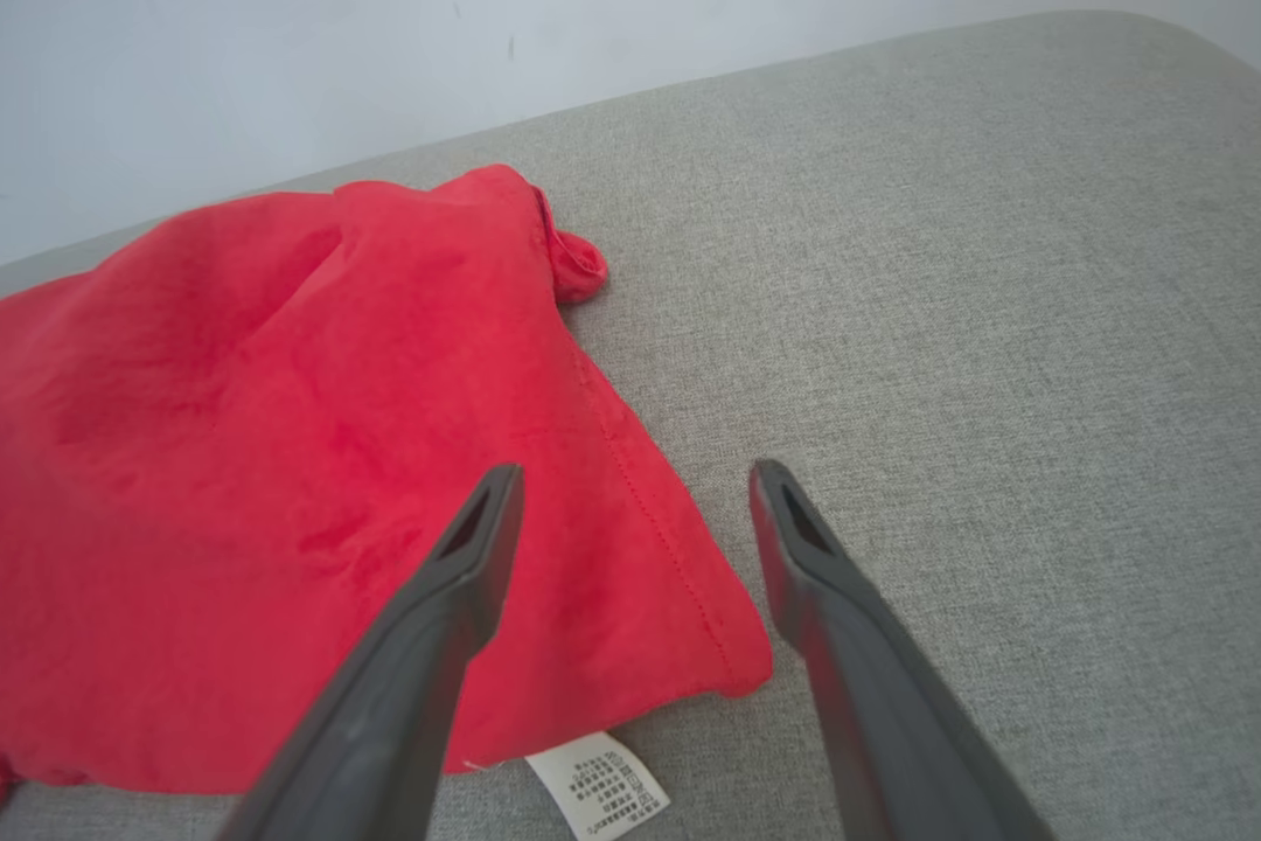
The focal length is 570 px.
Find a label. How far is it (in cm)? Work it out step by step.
Location: (598, 782)
Endpoints: (558, 807), (637, 756)
Span in pixels = sqrt((637 - 558)**2 + (807 - 756)**2) = 94 px
Real span ~ 2.2 cm
Depth = focal length * real span / span in pixels = 570 * 2.2 / 94 = 13.3 cm
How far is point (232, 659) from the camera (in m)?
0.155
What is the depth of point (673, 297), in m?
0.221
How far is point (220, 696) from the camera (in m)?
0.151
